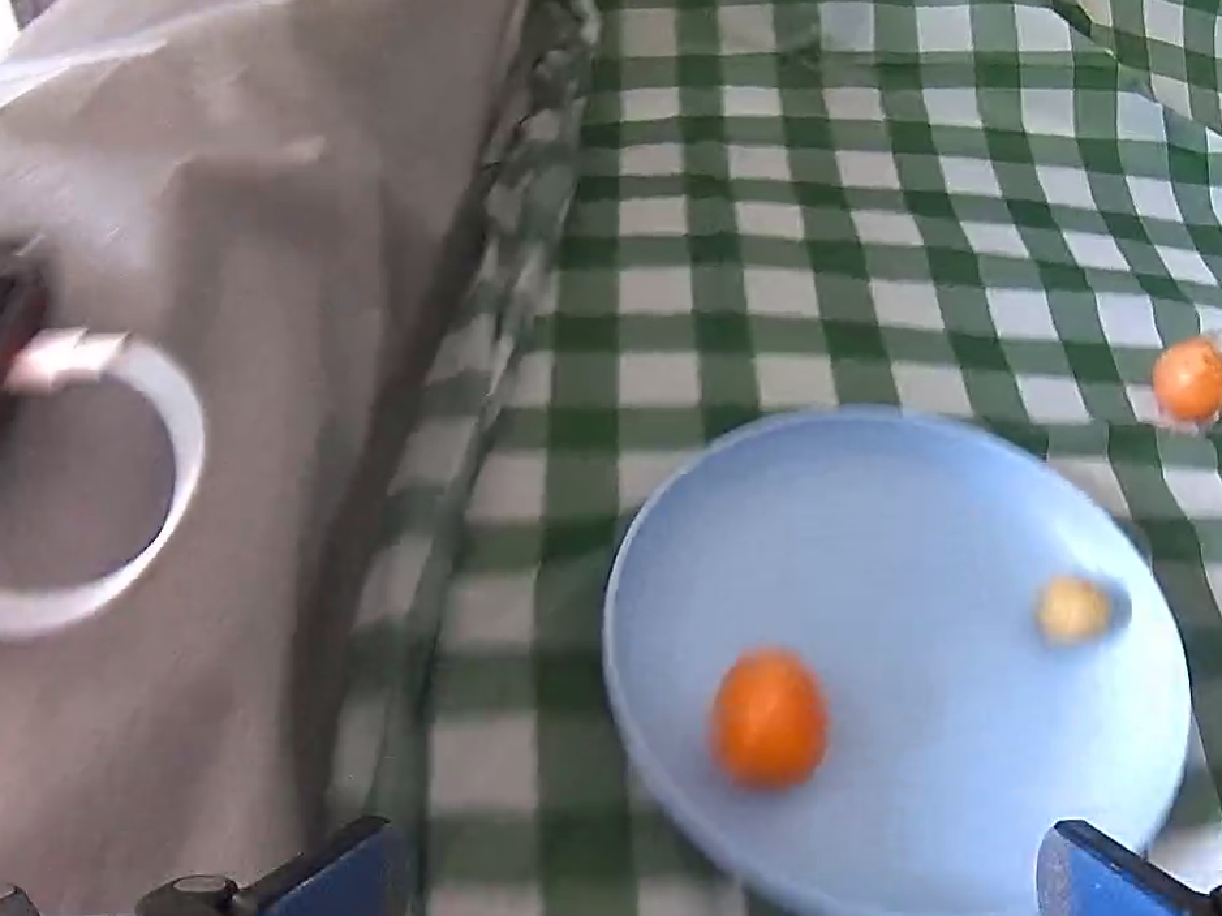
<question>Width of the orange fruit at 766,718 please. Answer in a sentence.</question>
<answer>To fit around the orange fruit at 766,718, the fingers should spread 0.035 meters.</answer>
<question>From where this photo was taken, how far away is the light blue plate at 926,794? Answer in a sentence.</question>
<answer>The camera depth at the light blue plate at 926,794 is 0.290 meters.</answer>
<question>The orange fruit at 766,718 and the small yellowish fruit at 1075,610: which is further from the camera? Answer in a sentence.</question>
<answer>Between the orange fruit at 766,718 and the small yellowish fruit at 1075,610, the object deeper in the scene is the small yellowish fruit.</answer>
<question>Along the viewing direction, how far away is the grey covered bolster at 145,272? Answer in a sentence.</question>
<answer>Looking through the camera, the grey covered bolster at 145,272 is about 0.197 meters away.</answer>
